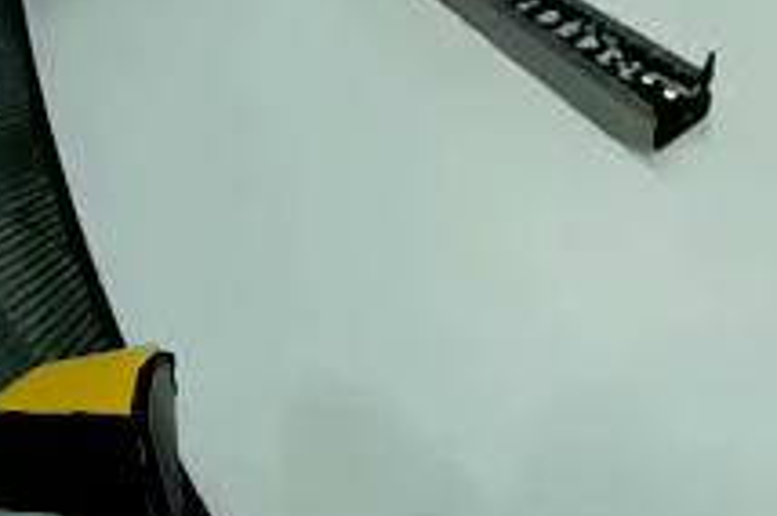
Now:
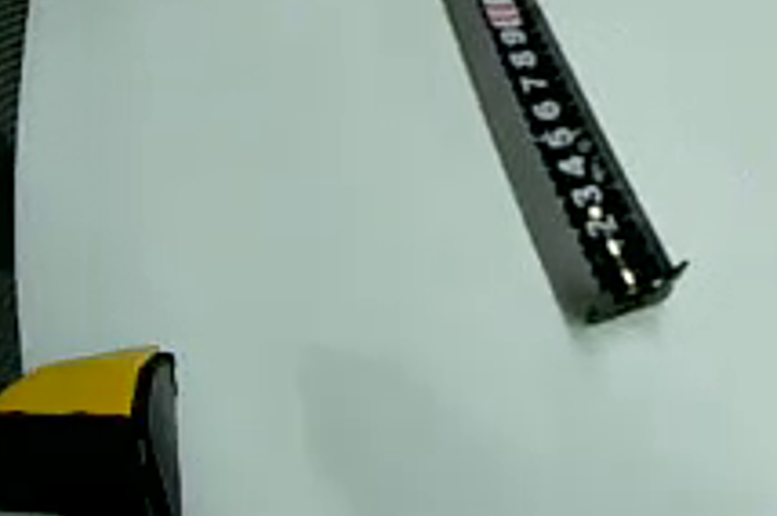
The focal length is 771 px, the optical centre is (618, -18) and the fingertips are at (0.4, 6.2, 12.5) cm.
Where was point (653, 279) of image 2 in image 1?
[691, 88]
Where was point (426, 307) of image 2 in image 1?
[506, 188]
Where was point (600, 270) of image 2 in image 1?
[648, 98]
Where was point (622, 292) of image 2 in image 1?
[670, 109]
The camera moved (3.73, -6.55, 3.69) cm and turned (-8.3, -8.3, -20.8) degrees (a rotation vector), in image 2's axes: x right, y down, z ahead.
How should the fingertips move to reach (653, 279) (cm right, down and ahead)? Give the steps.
Match in image 1: (691, 88)
Lens distortion: significant, but it mostly cancels in the depth
Without the rotation = (691, 88) rotated by (8.3, 8.3, 20.8) degrees = (779, 18)
Disparity in y = 18 − 279 = -261 px
Pixels from centre = 18 − (-18) = 36 px
Depth = (focal length × move down − pixels from centre × move ahead) ÷ disparity = (771 × (-6.55) − 36 × 3.69) ÷ (-261) = (-5050.05 − 132.84) ÷ (-261) = -5182.89 ÷ (-261) = 19.9 cm
Right of the camera ≈ 0.9 cm
Down from the camera ≈ 8.0 cm
From the fingertips = (right, down, depth) − fingertips = (0.9, 8.0, 19.9) − (0.4, 6.2, 12.5) = (0.5, 1.8, 7.4) cm
Would the fingertips close on that exact spot? no
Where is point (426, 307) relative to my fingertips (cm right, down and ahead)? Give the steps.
Match in image 1: (506, 188)
Lens distortion: too large to triangulate
Estimated depth ≈ 18.7 cm
Right of the camera ≈ -5.1 cm
Down from the camera ≈ 8.6 cm
From the fingertips = (right, down, depth) − fingertips = (-5.1, 8.6, 18.7) − (0.4, 6.2, 12.5) = (-5.5, 2.4, 6.2) cm
Would the fingertips close on that exact spot? no
